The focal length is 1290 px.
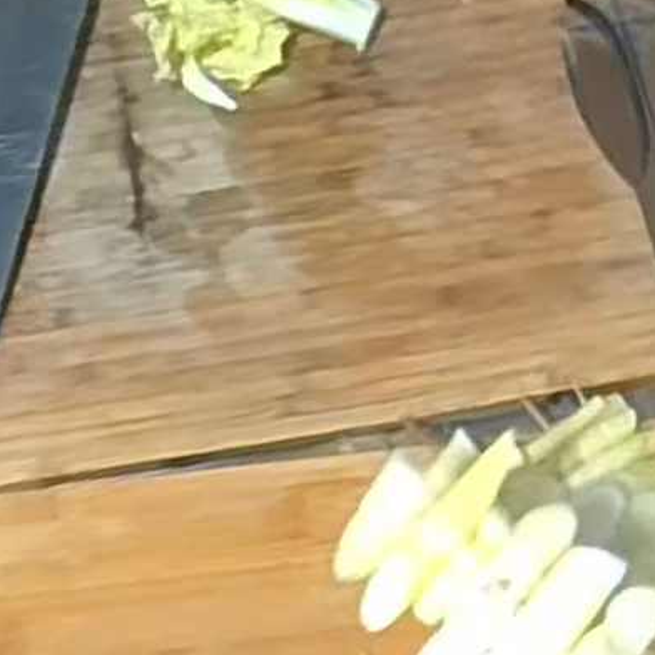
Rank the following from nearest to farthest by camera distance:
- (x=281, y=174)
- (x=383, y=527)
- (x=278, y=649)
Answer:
1. (x=383, y=527)
2. (x=278, y=649)
3. (x=281, y=174)

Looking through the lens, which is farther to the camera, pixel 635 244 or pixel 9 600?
pixel 635 244

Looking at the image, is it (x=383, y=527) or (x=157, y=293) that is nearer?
(x=383, y=527)

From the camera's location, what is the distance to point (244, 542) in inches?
19.58

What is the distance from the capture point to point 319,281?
21.95 inches

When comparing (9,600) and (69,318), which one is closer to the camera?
(9,600)

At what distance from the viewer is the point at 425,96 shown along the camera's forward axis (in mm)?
602

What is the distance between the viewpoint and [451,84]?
0.606 m

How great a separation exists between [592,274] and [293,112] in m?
0.158

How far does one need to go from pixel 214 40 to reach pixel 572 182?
0.173m

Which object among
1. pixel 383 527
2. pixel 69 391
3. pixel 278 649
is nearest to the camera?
pixel 383 527

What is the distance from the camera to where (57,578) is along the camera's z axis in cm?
49.5

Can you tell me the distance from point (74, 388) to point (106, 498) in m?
0.050

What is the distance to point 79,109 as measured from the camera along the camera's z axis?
59.7cm

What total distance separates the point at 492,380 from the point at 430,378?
0.085 feet

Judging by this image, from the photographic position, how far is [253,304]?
21.69 inches

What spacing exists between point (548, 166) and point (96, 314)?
0.692 feet

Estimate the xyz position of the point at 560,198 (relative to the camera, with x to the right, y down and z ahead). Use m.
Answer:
(0.102, -0.056, 0.571)

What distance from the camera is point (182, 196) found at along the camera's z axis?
579 mm

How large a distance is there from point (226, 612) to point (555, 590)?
0.177 m

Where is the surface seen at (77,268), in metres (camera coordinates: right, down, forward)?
(-0.108, -0.026, 0.561)

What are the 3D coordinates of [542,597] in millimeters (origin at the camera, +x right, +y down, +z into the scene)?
(58, 73, 344)

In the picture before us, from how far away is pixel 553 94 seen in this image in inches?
23.53
